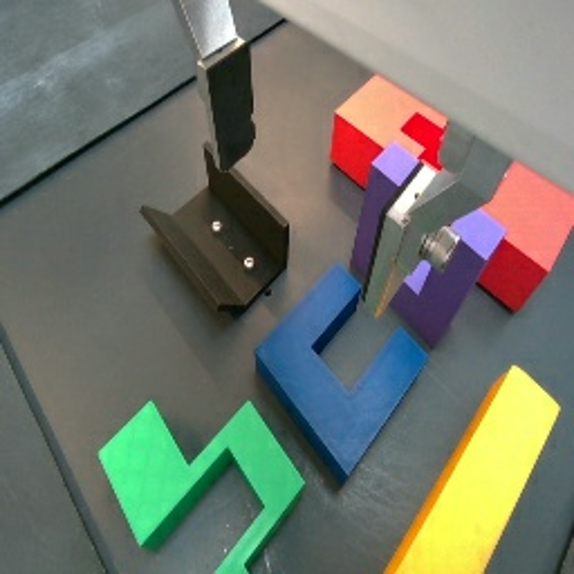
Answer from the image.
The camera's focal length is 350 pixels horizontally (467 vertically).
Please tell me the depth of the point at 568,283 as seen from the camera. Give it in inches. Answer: 13.6
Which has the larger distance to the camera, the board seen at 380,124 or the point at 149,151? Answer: point at 149,151
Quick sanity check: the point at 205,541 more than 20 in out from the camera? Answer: no
